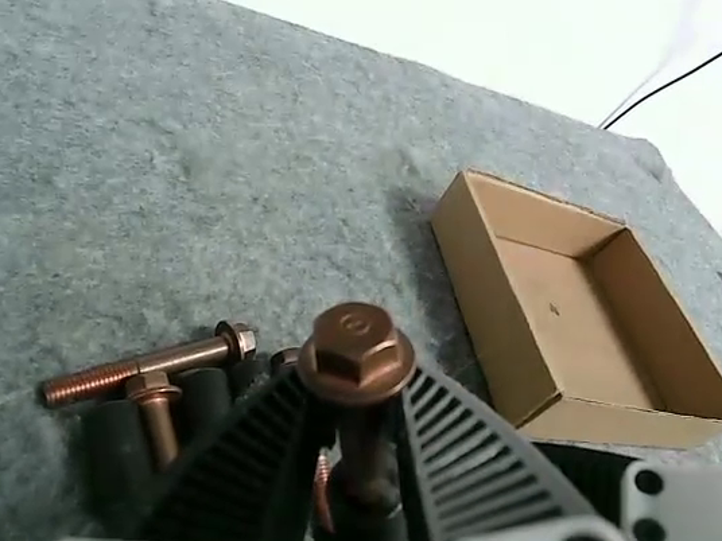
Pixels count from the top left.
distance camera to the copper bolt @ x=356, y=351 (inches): 4
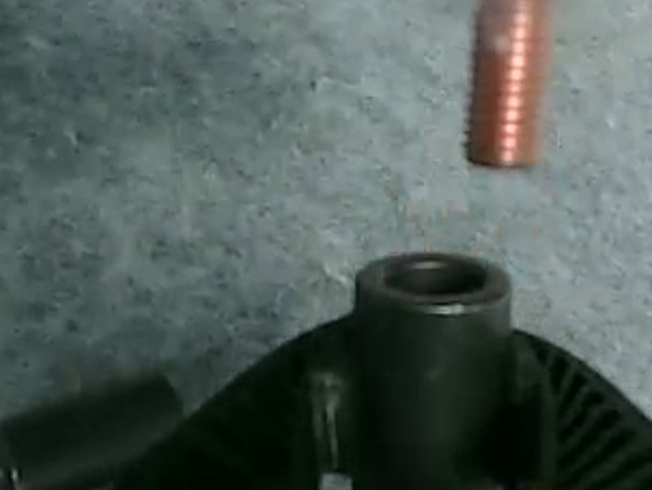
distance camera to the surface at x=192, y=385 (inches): 9
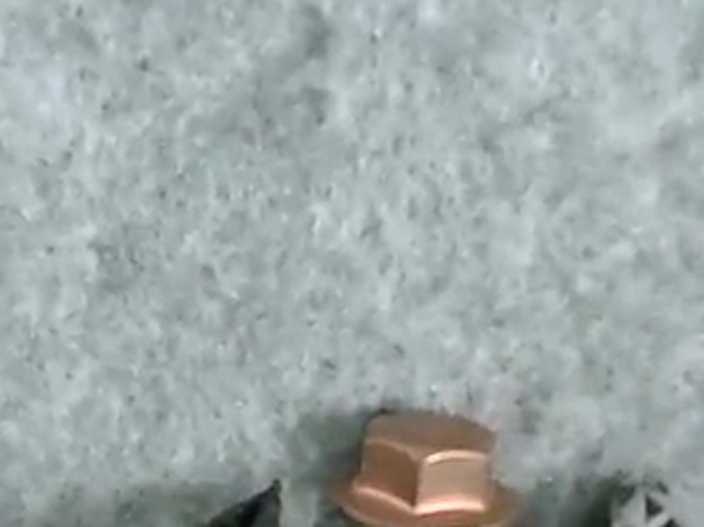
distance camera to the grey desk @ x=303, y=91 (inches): 5
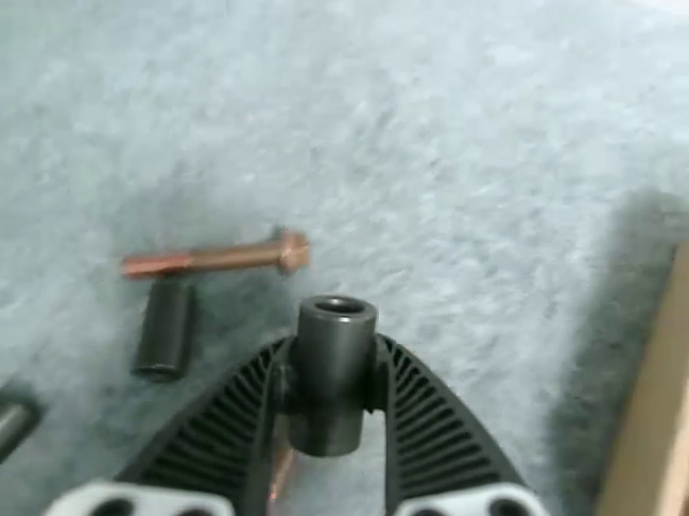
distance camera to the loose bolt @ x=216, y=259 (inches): 8
